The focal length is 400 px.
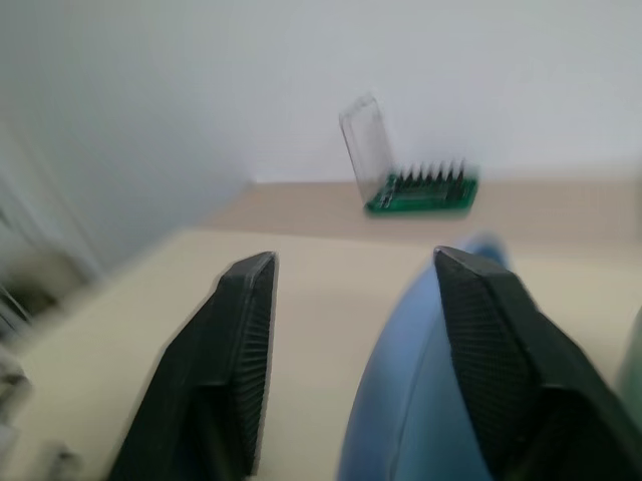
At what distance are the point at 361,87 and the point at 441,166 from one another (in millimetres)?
173

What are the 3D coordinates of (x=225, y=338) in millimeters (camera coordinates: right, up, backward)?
(-15, -16, -64)

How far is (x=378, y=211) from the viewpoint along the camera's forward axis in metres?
0.590

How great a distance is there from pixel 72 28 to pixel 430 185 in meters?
0.840

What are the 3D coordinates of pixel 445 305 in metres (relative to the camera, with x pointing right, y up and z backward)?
(0.029, -0.014, -0.089)

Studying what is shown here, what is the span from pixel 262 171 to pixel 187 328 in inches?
30.36

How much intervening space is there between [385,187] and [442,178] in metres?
0.088

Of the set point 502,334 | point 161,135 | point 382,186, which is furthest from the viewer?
point 161,135

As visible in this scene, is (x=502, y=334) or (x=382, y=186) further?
(x=382, y=186)

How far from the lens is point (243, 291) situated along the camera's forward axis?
0.073 m

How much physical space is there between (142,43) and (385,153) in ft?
1.828

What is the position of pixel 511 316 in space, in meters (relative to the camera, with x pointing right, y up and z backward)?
(0.032, -0.012, -0.065)

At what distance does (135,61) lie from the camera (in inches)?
32.52

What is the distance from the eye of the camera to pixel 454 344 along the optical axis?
82 millimetres

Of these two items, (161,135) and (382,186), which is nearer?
(382,186)

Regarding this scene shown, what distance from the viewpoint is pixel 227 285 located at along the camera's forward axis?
0.245ft

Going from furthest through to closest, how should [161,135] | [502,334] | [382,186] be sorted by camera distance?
[161,135]
[382,186]
[502,334]

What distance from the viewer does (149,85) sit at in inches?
33.00

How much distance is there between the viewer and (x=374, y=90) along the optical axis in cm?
59.5

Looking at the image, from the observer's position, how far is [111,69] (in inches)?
33.92

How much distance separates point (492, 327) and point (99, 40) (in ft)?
3.338

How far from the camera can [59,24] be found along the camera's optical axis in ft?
2.829
